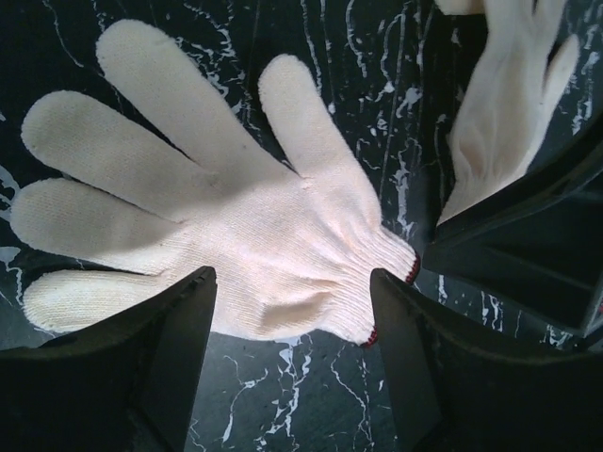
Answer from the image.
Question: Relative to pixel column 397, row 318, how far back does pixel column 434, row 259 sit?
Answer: 0.095 metres

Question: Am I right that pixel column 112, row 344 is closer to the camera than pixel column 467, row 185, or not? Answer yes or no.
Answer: yes

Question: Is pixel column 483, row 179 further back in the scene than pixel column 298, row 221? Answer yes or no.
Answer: yes

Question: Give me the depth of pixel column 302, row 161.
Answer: 0.190 metres

